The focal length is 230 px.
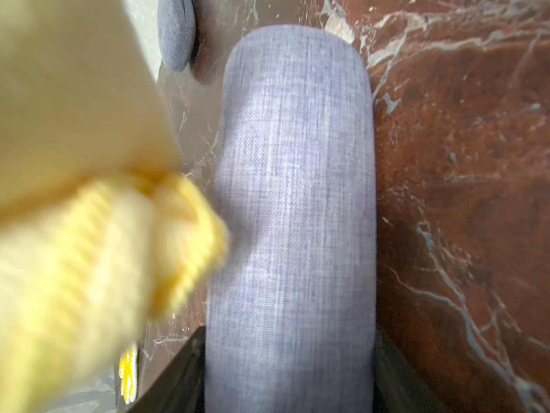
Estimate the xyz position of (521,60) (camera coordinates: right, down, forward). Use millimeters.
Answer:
(76, -42, 67)

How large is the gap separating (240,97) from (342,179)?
4.4 cm

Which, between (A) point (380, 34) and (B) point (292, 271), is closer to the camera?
(B) point (292, 271)

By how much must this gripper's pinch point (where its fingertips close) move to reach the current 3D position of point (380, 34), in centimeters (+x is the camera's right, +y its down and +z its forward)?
(4.4, -12.5, 0.9)

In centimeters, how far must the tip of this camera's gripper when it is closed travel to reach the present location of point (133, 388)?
41.5

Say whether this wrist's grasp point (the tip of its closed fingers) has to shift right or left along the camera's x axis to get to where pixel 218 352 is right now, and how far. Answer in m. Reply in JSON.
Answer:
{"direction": "left", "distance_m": 0.023}

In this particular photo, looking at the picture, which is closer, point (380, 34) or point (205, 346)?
point (205, 346)

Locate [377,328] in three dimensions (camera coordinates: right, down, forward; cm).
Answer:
(3.8, 4.2, 8.4)

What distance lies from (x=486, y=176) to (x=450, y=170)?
0.034 feet

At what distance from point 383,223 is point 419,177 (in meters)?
0.022

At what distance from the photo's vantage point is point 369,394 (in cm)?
7.2

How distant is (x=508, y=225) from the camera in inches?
2.59

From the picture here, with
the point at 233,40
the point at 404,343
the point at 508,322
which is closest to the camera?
the point at 508,322

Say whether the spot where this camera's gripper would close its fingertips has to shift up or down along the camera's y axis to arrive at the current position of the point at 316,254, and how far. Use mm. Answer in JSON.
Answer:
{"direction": "up", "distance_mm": 37}

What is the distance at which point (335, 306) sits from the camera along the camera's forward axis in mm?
68

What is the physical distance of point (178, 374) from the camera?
7.1 cm

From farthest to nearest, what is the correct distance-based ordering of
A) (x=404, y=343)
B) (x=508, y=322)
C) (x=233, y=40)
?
(x=233, y=40)
(x=404, y=343)
(x=508, y=322)

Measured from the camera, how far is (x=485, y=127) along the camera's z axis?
0.072 metres

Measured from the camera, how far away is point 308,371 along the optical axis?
0.065 metres

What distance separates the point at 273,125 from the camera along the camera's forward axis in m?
0.075

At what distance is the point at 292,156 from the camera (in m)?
0.072

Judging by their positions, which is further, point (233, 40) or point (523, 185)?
point (233, 40)

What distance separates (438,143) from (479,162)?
15 mm

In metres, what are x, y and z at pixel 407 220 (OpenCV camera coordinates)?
(0.052, 0.005, 0.088)

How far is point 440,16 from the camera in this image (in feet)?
0.280
